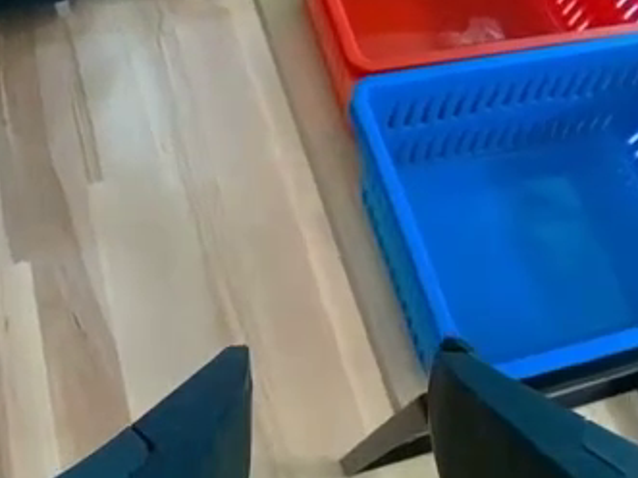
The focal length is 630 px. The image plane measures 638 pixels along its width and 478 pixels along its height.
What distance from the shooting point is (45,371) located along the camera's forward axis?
373 mm

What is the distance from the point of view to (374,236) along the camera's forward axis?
0.880ft

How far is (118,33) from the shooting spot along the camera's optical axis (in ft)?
1.62

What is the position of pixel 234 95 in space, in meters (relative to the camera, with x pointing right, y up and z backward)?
(-0.066, 0.110, -0.484)

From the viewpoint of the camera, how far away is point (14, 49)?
47.3cm

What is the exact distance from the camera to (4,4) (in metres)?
0.47

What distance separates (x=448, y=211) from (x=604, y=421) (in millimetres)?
211

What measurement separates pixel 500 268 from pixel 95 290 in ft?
0.83

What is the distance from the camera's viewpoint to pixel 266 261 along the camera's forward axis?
0.43 m

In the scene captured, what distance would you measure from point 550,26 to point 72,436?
36.9 cm

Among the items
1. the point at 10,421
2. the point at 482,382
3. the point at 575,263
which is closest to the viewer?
the point at 482,382

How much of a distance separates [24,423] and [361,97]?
0.27 meters

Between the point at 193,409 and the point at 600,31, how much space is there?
0.901 feet

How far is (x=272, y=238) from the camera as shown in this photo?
1.428 ft

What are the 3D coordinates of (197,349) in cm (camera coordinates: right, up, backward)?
(-7.8, -7.1, -39.3)

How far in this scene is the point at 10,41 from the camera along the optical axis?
476 mm

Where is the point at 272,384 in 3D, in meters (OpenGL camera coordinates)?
(-0.029, -0.092, -0.390)

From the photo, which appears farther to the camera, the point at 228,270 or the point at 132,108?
the point at 132,108

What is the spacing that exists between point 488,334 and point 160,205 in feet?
0.82

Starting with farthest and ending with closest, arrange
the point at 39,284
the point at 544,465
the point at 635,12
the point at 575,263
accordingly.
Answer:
the point at 39,284, the point at 635,12, the point at 575,263, the point at 544,465

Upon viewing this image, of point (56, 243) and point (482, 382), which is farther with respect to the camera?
point (56, 243)

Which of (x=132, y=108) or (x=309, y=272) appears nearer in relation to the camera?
(x=309, y=272)

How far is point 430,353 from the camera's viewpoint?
221 millimetres
